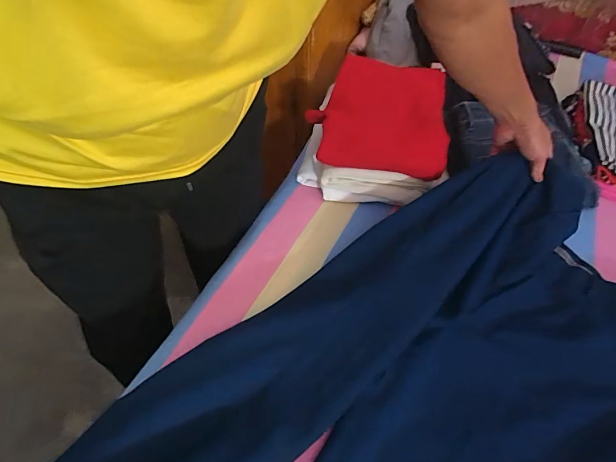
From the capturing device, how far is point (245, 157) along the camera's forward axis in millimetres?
619

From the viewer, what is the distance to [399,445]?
411 millimetres

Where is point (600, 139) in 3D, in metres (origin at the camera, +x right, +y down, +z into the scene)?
(0.561, -0.174, 0.691)

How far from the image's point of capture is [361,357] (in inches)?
17.71

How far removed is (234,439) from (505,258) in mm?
430

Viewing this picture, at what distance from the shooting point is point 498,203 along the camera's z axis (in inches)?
21.02

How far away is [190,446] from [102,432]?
0.096m

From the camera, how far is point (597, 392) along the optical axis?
447mm

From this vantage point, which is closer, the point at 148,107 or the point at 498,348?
the point at 148,107

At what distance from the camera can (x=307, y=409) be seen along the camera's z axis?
1.375 ft

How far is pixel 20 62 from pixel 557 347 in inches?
23.91

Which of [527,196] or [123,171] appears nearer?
[123,171]

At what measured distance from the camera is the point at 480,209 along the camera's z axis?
51.9 cm

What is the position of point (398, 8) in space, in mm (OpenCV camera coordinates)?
(191, -462, 787)

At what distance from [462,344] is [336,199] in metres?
0.292

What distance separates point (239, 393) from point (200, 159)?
27.1 centimetres

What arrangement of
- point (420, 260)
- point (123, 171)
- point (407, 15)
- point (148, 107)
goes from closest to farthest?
point (148, 107) < point (123, 171) < point (420, 260) < point (407, 15)

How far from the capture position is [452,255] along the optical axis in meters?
0.502

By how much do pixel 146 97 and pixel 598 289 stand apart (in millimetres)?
626

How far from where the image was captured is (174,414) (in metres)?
0.420

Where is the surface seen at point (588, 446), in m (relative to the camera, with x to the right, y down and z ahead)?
(0.327, 0.250, 0.411)

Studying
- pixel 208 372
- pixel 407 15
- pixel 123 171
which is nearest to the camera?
pixel 123 171

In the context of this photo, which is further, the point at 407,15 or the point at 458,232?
the point at 407,15
